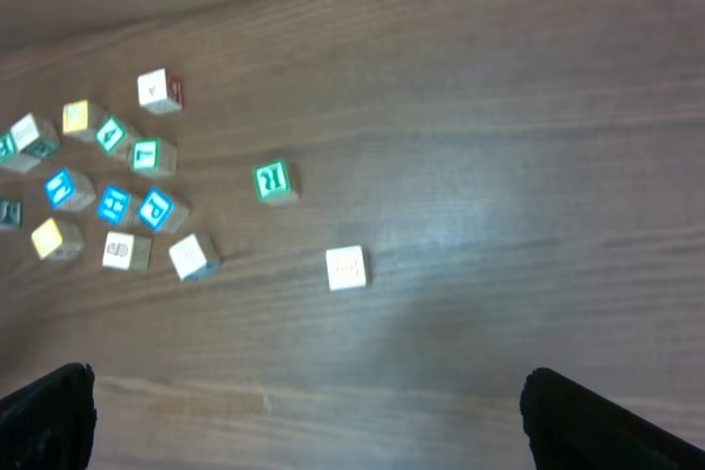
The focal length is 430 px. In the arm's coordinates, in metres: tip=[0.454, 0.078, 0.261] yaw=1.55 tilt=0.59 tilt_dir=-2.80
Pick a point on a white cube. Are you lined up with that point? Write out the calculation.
White cube: pixel (345, 259)
Spot straight below the gripper: (395, 311)
Offset right in the image ≈ -0.037 m
Offset up in the image ≈ 0.042 m
Image right, in the arm's axes = (cos(yaw), sin(yaw)) = (cos(1.55), sin(1.55)) = (0.021, 1.000)
Image up, in the arm's axes = (-sin(yaw), cos(yaw)) = (-1.000, 0.021)
Move = offset right × image right + offset up × image up = -0.037 × (0.021, 1.000) + 0.042 × (-1.000, 0.021) = (-0.043, -0.036) m
Goal = tip + move = (0.454, 0.078) + (-0.043, -0.036) = (0.411, 0.042) m
Distance to move = √((-0.043)² + (-0.036)²) = 0.056 m
Lined up (within 0.02 m)? 0.056 ≥ 0.02, so no
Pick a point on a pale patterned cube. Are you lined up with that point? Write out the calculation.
Pale patterned cube: pixel (195, 256)
Spot straight below the gripper: (395, 311)
Offset right in the image ≈ -0.172 m
Offset up in the image ≈ 0.045 m
Image right, in the arm's axes = (cos(yaw), sin(yaw)) = (cos(1.55), sin(1.55)) = (0.021, 1.000)
Image up, in the arm's axes = (-sin(yaw), cos(yaw)) = (-1.000, 0.021)
Move = offset right × image right + offset up × image up = -0.172 × (0.021, 1.000) + 0.045 × (-1.000, 0.021) = (-0.049, -0.171) m
Goal = tip + move = (0.454, 0.078) + (-0.049, -0.171) = (0.405, -0.093) m
Distance to move = √((-0.049)² + (-0.171)²) = 0.178 m
Lined up (within 0.02 m)? 0.178 ≥ 0.02, so no
